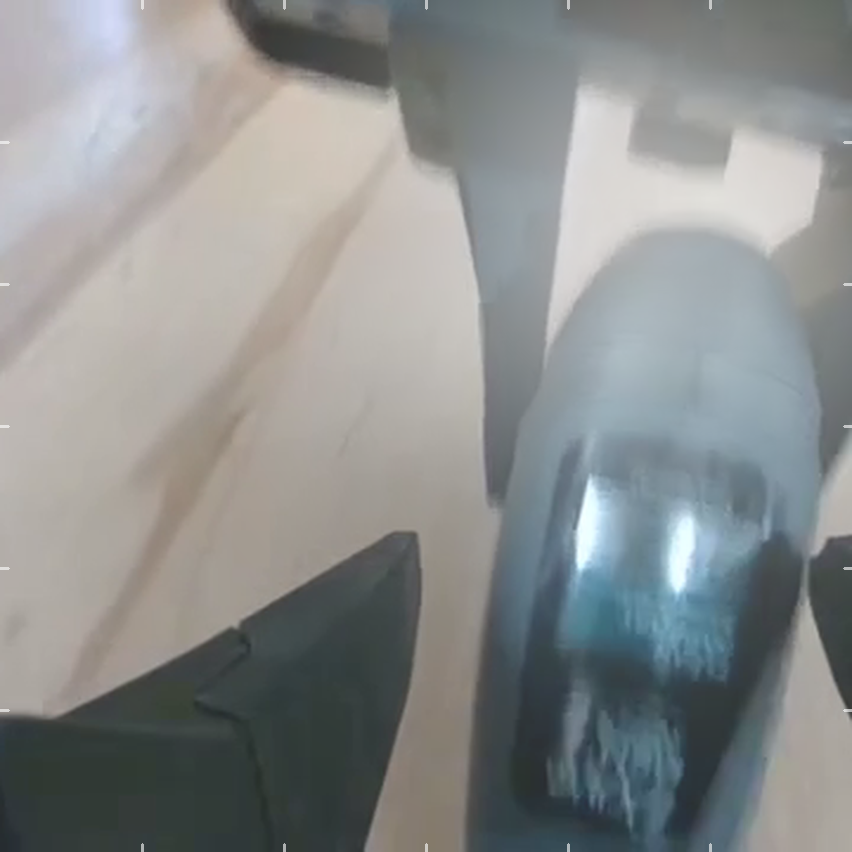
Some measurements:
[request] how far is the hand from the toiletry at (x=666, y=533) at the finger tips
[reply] 1 centimetre
